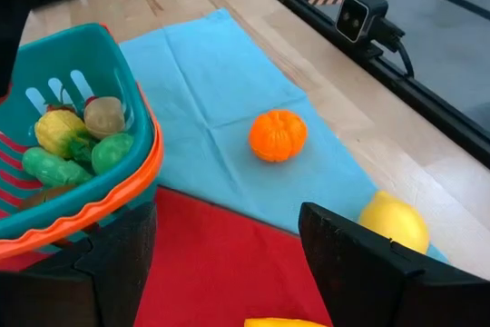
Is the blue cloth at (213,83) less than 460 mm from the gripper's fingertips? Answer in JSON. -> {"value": true}
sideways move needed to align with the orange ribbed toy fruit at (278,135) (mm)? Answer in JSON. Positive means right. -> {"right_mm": 55}
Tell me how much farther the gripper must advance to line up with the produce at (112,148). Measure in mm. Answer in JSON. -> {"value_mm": 155}
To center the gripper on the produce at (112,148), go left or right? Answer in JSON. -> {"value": "left"}
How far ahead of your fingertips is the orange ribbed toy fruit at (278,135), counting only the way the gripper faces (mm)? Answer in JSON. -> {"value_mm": 158}
